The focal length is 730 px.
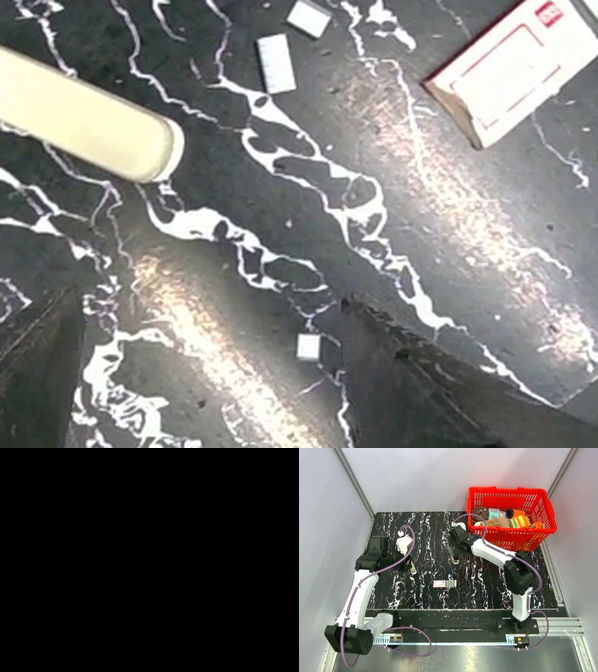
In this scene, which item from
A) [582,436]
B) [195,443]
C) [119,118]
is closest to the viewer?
[582,436]

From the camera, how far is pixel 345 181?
340 mm

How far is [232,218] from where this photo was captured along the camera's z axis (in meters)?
0.338

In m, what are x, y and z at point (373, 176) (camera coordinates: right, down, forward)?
(0.033, -0.022, 0.341)

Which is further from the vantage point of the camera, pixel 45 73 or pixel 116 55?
pixel 116 55

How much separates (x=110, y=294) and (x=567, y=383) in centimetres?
21.9

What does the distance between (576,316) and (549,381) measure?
0.033 m

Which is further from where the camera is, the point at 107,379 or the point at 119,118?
the point at 107,379

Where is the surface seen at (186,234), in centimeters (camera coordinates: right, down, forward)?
(-5.3, 0.5, 33.7)

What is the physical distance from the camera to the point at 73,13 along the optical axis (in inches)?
12.72

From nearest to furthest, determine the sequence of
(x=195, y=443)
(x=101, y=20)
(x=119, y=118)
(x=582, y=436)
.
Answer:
(x=582, y=436)
(x=119, y=118)
(x=101, y=20)
(x=195, y=443)

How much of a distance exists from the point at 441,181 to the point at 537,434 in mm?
270

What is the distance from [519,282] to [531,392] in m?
0.053

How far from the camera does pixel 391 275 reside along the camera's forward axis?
0.346 m

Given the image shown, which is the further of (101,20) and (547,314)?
(547,314)

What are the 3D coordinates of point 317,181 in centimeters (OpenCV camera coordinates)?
(0.8, -1.9, 33.9)

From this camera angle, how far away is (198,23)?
1.076 feet

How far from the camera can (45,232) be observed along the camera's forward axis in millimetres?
331

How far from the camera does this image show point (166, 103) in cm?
33.0

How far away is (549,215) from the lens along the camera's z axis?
349mm

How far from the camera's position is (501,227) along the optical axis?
1.140ft

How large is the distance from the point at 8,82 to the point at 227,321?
0.146m

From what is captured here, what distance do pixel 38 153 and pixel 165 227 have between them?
0.224 ft
